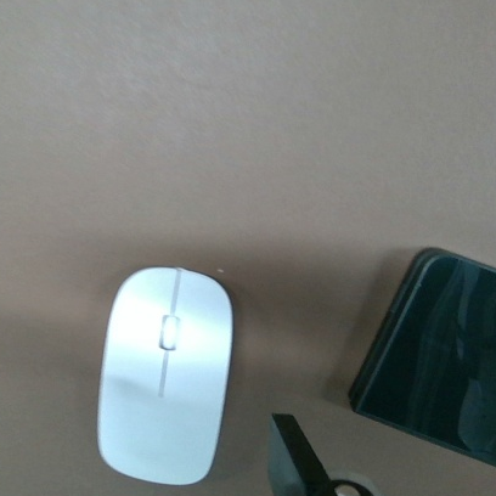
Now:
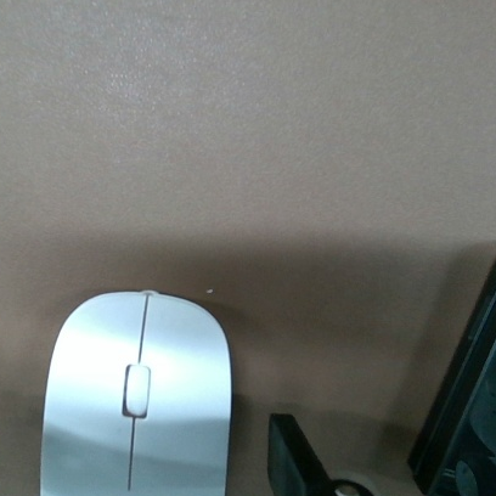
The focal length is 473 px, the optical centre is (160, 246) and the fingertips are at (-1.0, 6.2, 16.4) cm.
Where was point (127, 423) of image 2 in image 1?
[162, 355]
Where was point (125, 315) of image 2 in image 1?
[164, 283]
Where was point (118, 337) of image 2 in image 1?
[158, 298]
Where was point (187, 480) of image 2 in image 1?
[198, 406]
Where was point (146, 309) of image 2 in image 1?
[178, 280]
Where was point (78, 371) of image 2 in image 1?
[130, 321]
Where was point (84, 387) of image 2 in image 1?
[133, 333]
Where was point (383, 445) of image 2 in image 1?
[331, 382]
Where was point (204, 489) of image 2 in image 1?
[209, 412]
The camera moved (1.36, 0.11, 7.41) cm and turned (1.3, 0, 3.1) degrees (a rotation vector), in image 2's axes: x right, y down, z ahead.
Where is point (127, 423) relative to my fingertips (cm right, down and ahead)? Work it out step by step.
Match in image 1: (162, 355)
Lens distortion: small
Without the rotation = (162, 355) rotated by (-1.3, 0, -3.1) degrees = (168, 366)
Shift in y = 366 - 423 = -57 px
Pixels from centre = 366 - 246 = 120 px
Depth = (focal length * move down - pixels from centre * move ahead) / shift = (473 * 0.11 - 120 * 7.41) / (-57) = (52.03 - 889.2) / (-57) = -837.17 / (-57) = 14.7 cm
Right of the camera = (x - centre x) * depth / focal length = (127 - 160) * 14.7 / 473 = -1.0 cm
Down from the camera = (y - centre y) * depth / focal length = (423 - 246) * 14.7 / 473 = 5.5 cm
Offset = (right, down, depth) - fingertips = (-1.0, 5.5, 14.7) - (-1.0, 6.2, 16.4) = (0.0, -0.7, -1.7) cm
Would closing now pinch that exact spot? yes
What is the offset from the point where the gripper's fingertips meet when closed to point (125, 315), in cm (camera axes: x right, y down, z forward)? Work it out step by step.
Match in image 1: (164, 283)
Lens distortion: small
Without the rotation = (164, 283) rotated by (-1.3, 0, -3.1) degrees = (166, 294)
Shift in x = 166 - 125 = 41 px
Pixels from centre = 166 - 160 = 6 px
Depth = (focal length * move right - pixels from centre * move ahead) / shift = (473 * 1.36 - 6 * 7.41) / 41 = (643.28 - 44.46) / 41 = 598.82 / 41 = 14.6 cm
Right of the camera = (x - centre x) * depth / focal length = (125 - 160) * 14.6 / 473 = -1.1 cm
Down from the camera = (y - centre y) * depth / focal length = (315 - 246) * 14.6 / 473 = 2.1 cm
Offset = (right, down, depth) - fingertips = (-1.1, 2.1, 14.6) - (-1.0, 6.2, 16.4) = (-0.1, -4.1, -1.8) cm
Would closing now pinch that exact spot? no
